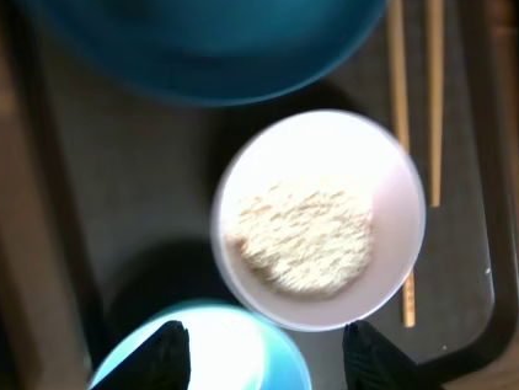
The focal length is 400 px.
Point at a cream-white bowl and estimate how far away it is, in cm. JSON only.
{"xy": [325, 143], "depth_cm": 23.8}
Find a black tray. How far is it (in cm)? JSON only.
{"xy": [130, 191], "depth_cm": 23.6}
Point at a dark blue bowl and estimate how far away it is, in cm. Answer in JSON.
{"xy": [209, 41], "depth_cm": 23.9}
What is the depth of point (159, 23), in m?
0.232
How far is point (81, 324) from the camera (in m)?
0.235
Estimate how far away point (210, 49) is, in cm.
23.9
